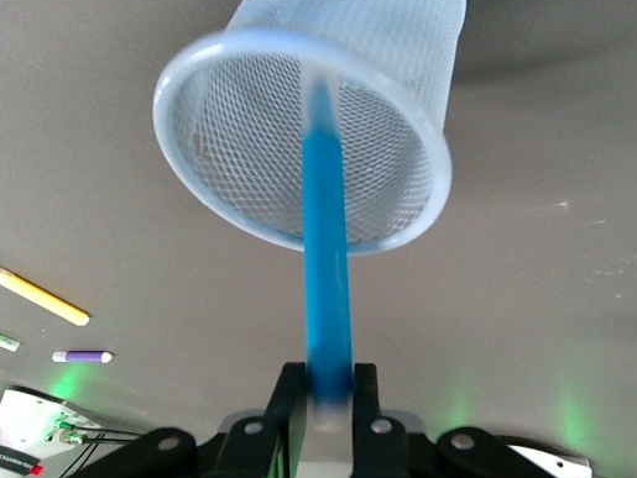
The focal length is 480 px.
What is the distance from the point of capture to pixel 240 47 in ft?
0.36

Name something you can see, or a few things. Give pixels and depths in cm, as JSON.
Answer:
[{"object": "meshed-looking cup", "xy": [254, 136], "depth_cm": 17.7}, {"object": "blue marker", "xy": [327, 266], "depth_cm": 12.8}]

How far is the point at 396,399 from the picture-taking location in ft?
1.89

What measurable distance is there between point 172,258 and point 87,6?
0.757ft

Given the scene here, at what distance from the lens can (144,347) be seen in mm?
653

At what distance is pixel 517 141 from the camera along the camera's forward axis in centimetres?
23.3

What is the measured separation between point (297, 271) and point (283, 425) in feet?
0.87

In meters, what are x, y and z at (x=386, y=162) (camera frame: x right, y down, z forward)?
(0.022, -0.025, 0.154)

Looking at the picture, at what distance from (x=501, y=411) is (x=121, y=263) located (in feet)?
1.42

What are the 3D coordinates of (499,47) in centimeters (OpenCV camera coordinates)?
(7.7, -8.2, 19.7)

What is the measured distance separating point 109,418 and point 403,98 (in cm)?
124.3

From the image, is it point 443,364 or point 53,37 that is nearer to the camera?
point 53,37

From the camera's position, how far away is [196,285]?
0.46 m

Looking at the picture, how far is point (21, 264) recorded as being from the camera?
52.7cm

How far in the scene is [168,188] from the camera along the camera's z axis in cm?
34.4

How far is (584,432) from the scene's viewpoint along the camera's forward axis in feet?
1.70

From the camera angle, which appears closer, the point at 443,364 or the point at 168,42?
the point at 168,42

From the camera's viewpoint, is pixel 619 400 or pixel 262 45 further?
pixel 619 400
